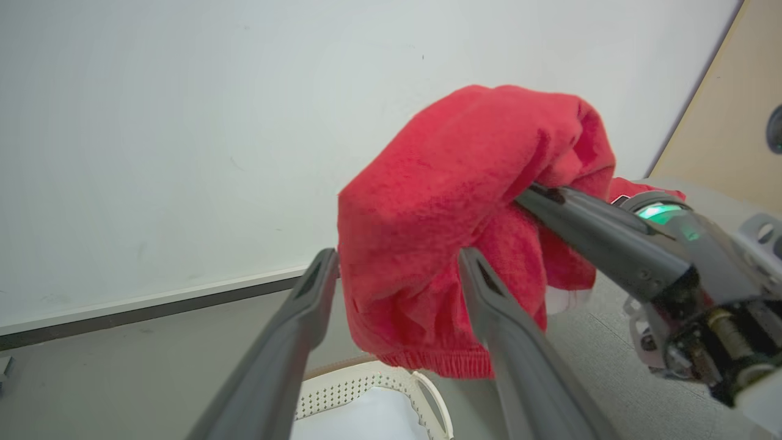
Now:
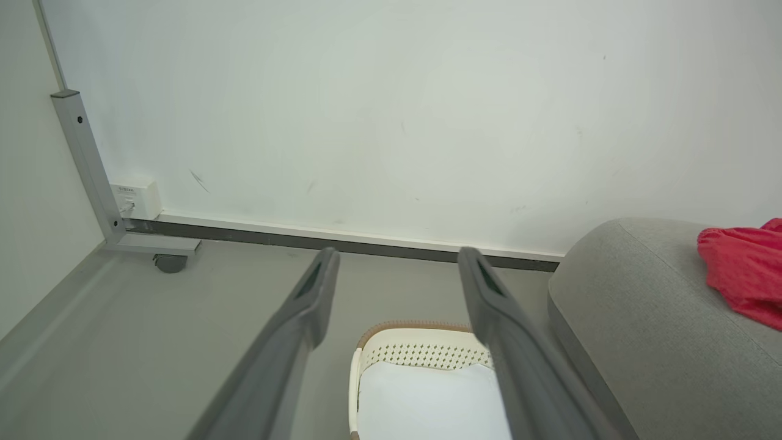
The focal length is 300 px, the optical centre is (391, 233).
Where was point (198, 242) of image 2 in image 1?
[7, 361]
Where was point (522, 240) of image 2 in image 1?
hidden
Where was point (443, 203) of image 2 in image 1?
[307, 226]
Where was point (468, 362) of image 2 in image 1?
[363, 389]
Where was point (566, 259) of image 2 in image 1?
hidden
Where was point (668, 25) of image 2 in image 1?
[468, 20]
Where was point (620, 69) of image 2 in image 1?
[436, 67]
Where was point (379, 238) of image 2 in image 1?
[248, 279]
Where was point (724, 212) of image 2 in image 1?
hidden
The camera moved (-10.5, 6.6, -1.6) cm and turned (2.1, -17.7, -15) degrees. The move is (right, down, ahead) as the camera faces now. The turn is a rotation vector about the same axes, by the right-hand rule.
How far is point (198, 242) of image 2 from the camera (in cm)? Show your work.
Same point in image 1: (7, 361)
Lens distortion: too large to triangulate
Estimated depth: about 68.3 cm
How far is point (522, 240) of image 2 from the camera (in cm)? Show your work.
Same point in image 1: hidden, so can't triangulate
Estimated depth: about 89.9 cm
